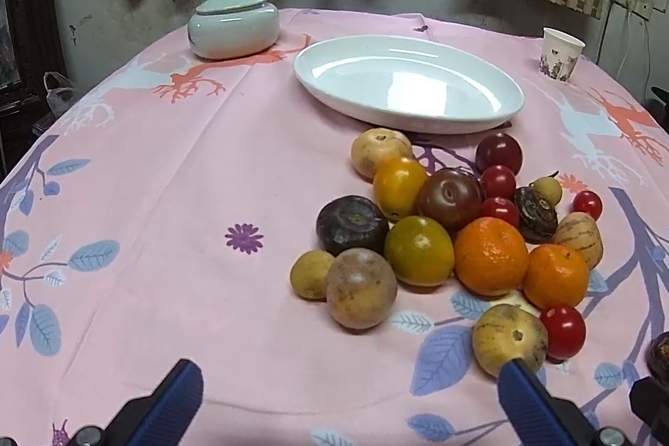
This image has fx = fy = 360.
[request] Thinking about the white oval dish at 393,81, would the yellow-brown round fruit at 308,275 need to go farther away from the camera or closer to the camera to end up in the same spot?
[reply] farther
[request] Work out the camera-relative left/right, up/down and forward/back move that takes the round brown fruit at 360,280 to the spot where the yellow-brown round fruit at 308,275 is. Answer in centimetres. Use signs: + is right and up and forward.
[reply] -2.8, 0.1, 2.6
[request] Given a maximum jaw aperture of 2 centimeters, is the round brown fruit at 360,280 narrow enough to be grasped between the jaws?
[reply] nope
[request] With respect to the picture, does the white oval dish at 393,81 head down or up to reach the yellow-brown round fruit at 308,275?
[reply] down
